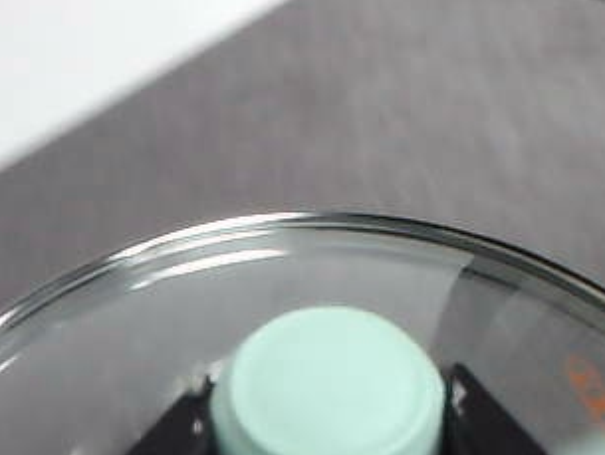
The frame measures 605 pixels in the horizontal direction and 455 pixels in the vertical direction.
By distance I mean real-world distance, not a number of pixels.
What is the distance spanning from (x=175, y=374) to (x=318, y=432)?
0.231 ft

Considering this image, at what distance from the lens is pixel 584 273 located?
533mm

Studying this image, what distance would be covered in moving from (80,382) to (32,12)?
0.500m

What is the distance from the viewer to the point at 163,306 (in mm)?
175

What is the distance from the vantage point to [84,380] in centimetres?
16.6

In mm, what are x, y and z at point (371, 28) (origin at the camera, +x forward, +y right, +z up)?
(774, 60, 173)

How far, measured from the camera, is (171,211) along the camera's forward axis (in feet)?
1.935

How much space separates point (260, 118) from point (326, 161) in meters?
0.075

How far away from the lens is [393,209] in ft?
1.915

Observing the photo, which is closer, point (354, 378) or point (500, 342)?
point (354, 378)

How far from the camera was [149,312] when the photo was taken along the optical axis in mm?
175

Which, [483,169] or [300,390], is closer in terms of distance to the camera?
[300,390]

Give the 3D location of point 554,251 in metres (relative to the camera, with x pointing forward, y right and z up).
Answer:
(0.548, 0.154, -0.015)

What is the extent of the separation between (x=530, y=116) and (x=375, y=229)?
1.656 feet

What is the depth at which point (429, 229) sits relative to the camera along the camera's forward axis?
0.185m

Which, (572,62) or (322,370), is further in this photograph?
(572,62)

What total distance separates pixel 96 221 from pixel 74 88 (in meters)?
0.134

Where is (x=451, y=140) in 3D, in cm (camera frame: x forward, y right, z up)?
(64.0, 10.7, 6.3)

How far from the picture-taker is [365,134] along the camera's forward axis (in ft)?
2.134

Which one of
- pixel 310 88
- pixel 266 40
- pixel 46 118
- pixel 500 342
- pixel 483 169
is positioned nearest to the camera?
pixel 500 342

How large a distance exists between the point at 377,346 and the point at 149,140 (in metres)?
0.563

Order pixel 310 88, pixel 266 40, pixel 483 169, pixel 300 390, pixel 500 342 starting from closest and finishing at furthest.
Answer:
pixel 300 390 → pixel 500 342 → pixel 483 169 → pixel 310 88 → pixel 266 40

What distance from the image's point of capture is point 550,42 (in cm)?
73.9
